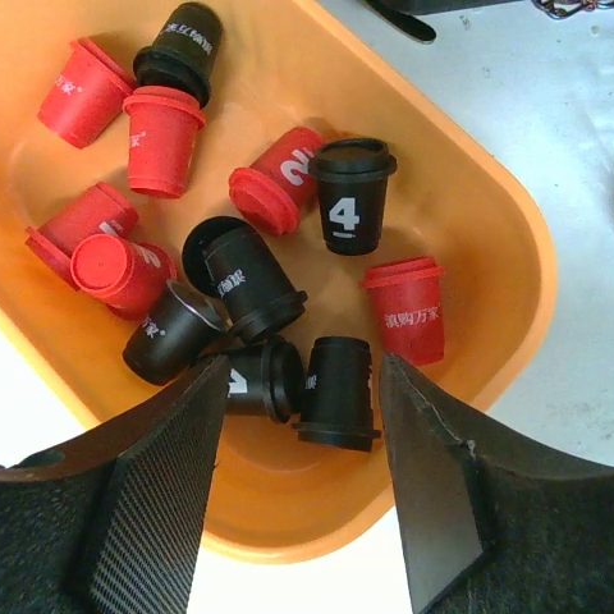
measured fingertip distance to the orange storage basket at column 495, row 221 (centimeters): 9.9
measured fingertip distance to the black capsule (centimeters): 5.4
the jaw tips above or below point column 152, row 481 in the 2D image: above
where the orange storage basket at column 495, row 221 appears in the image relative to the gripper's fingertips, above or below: above
